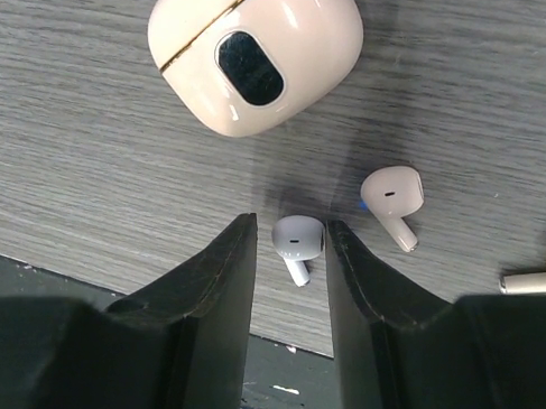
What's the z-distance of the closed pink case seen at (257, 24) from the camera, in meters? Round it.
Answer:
~0.10 m
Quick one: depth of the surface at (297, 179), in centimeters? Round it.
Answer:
~14 cm
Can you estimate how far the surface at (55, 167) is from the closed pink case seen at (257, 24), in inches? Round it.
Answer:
~5 in
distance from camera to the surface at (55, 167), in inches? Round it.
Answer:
~7 in
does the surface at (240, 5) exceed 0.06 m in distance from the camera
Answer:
yes
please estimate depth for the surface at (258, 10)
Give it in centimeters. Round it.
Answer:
~10 cm
